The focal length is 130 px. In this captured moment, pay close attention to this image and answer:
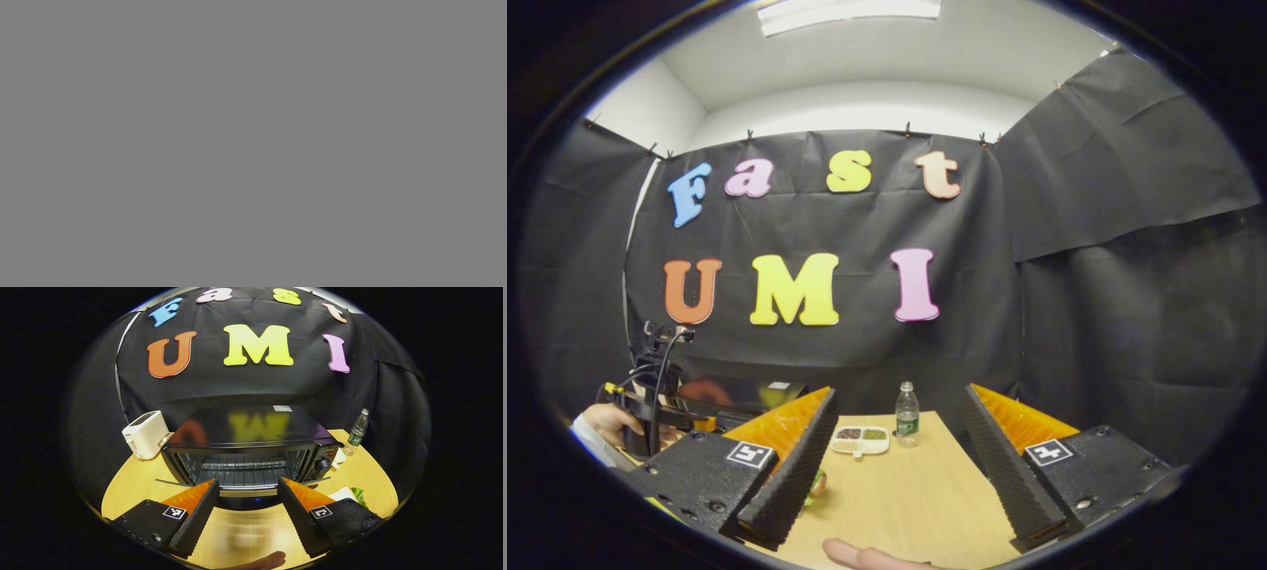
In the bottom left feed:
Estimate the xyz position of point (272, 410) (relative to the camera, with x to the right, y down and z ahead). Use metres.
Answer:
(0.054, -0.058, 0.295)

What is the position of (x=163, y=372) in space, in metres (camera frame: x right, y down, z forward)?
(-0.424, -0.328, 0.445)

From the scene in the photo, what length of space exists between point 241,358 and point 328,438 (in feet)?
1.61

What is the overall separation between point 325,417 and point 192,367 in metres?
0.74

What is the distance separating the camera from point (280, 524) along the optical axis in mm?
198

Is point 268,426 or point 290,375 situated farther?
point 290,375

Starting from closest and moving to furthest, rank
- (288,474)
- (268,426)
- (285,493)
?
(285,493), (268,426), (288,474)

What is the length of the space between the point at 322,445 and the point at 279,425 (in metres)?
0.09

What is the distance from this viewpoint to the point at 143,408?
20.31 inches

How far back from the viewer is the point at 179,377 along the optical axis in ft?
1.54

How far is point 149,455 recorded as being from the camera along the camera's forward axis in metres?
0.36

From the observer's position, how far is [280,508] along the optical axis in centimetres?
24.0

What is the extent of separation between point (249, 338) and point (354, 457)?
71.8cm

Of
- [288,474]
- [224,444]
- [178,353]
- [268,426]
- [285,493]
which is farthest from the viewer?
[178,353]

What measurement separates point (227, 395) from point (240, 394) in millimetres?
56

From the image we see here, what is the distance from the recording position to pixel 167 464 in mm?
196

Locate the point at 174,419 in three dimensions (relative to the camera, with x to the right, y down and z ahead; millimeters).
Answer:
(-394, -70, 566)

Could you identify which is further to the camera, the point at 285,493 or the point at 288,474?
the point at 288,474

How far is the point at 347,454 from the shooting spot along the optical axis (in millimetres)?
365

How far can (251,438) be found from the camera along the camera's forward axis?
0.19 metres

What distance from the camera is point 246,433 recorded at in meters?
0.20

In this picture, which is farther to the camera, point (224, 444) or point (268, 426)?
point (268, 426)

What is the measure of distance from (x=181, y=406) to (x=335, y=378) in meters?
0.81
